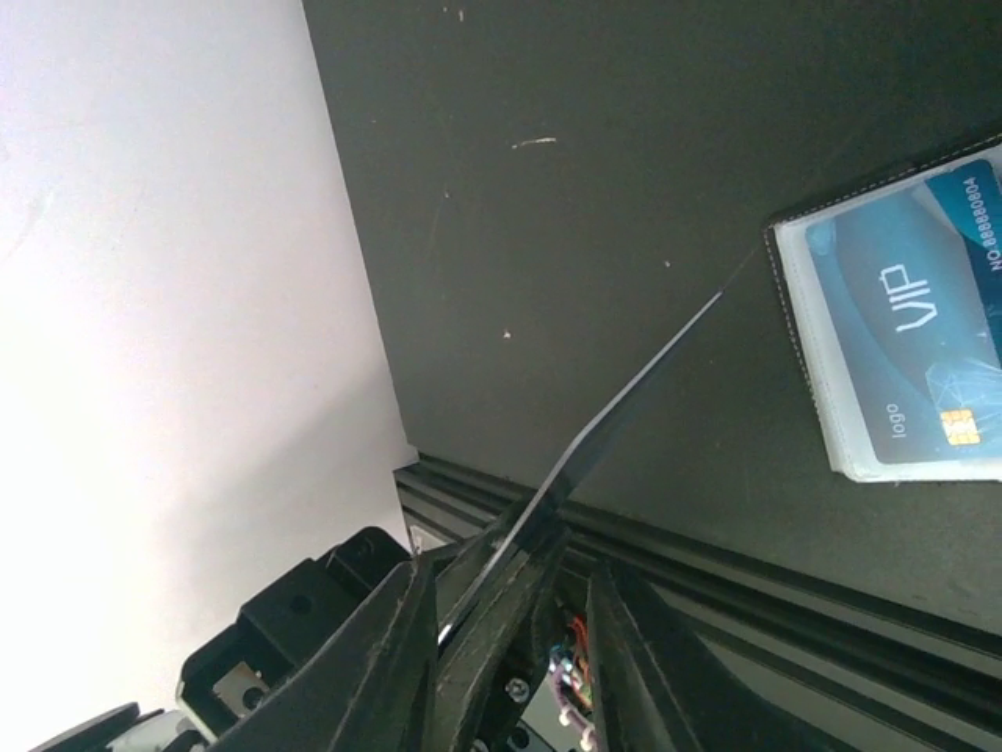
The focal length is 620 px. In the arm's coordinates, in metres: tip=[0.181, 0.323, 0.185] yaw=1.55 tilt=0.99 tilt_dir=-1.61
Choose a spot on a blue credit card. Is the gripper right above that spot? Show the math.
Blue credit card: pixel (905, 262)
Going straight down, the gripper lands at: (990, 353)
Gap right in the picture ≈ -0.027 m
Gap up in the picture ≈ 0.020 m
Picture right, in the arm's axes = (cos(yaw), sin(yaw)) = (cos(1.55), sin(1.55)) = (0.021, 1.000)
Picture up, in the arm's axes = (-sin(yaw), cos(yaw)) = (-1.000, 0.021)
Move = gap right * picture right + gap up * picture up = -0.027 * (0.021, 1.000) + 0.020 * (-1.000, 0.021) = (-0.021, -0.027) m
Goal = tip + move = (0.181, 0.323) + (-0.021, -0.027) = (0.160, 0.296) m
Distance to move = sqrt((-0.021)^2 + (-0.027)^2) = 0.034 m
Lined up (within 0.02 m)? 0.034 >= 0.02, so no
